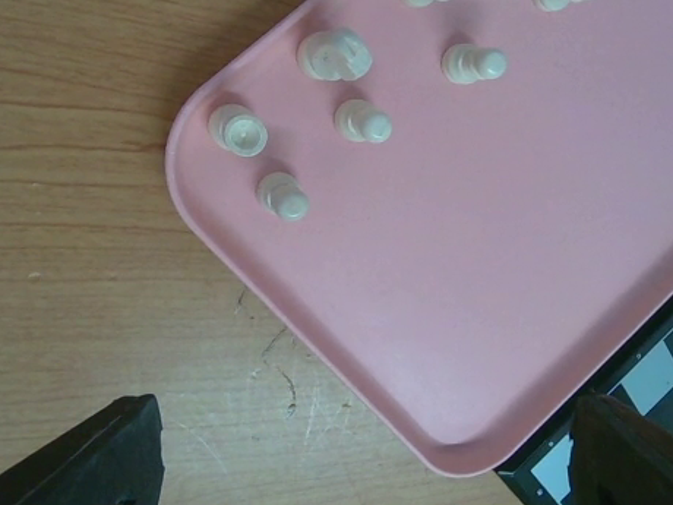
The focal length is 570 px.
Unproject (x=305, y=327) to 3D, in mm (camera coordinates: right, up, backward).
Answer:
(-12, -30, -232)

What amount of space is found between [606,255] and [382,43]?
0.156 meters

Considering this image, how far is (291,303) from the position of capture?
23.0 centimetres

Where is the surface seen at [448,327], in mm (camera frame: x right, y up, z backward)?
(51, -34, -259)

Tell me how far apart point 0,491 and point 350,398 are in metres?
0.198

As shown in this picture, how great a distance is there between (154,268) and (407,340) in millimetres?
111

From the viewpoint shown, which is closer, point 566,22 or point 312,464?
point 566,22

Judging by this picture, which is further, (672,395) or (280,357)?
(672,395)

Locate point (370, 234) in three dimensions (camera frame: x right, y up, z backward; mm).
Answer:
(14, 7, -233)

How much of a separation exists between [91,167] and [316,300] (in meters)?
0.097

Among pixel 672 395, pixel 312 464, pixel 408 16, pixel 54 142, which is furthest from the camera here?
pixel 672 395

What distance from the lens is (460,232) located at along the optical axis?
9.71 inches

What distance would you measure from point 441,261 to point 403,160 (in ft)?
0.160

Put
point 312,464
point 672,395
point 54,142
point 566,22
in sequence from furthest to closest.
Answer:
1. point 672,395
2. point 312,464
3. point 566,22
4. point 54,142

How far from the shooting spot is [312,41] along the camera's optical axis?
7.54 inches

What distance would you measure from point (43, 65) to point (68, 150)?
27 mm

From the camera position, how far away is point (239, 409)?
23.9cm

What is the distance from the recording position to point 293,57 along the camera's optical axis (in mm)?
203

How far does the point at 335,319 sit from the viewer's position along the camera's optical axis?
0.786 feet

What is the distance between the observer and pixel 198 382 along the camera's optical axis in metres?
0.230

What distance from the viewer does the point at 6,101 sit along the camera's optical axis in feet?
0.597

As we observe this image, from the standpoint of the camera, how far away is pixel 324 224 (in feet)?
0.741
